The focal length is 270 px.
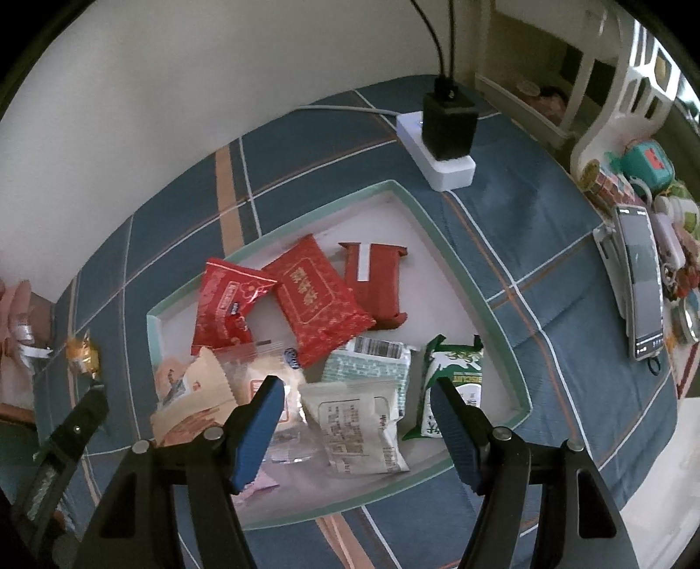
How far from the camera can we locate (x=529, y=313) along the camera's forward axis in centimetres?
20.5

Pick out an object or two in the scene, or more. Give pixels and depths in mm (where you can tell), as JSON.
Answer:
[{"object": "black charger", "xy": [446, 131], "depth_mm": 195}, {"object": "phone", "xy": [641, 272]}, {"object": "white packet", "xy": [355, 425], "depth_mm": 164}, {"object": "tan packet", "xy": [197, 398], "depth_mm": 142}]

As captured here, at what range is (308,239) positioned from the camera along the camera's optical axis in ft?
0.80

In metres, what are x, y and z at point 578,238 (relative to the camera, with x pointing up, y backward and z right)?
(0.078, -0.218, 0.254)

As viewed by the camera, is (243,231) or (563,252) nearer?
(563,252)

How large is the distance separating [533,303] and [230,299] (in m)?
0.27

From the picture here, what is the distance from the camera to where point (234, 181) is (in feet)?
1.01

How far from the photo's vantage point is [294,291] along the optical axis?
8.63 inches

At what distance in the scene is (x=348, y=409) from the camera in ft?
0.55

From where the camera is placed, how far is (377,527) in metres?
0.17

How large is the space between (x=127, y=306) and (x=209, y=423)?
0.932ft

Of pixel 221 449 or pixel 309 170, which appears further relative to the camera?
pixel 309 170

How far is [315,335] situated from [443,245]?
12.6 centimetres

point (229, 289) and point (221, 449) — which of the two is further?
point (229, 289)

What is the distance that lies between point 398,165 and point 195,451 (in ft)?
1.03

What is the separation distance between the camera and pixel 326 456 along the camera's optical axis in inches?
7.69

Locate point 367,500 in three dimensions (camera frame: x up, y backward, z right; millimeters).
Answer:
(-139, -158, 9)

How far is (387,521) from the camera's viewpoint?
0.561 feet
